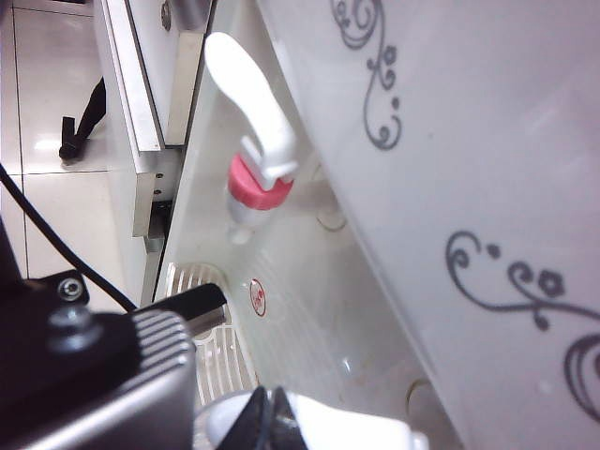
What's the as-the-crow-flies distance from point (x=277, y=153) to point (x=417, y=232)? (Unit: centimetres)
5.8 centimetres

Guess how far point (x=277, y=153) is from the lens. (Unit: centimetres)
12.8 centimetres

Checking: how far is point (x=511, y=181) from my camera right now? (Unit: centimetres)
6.6 centimetres

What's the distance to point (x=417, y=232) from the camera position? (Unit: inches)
3.3 inches

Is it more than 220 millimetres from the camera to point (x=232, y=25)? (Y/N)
N

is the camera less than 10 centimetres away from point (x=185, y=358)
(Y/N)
Y

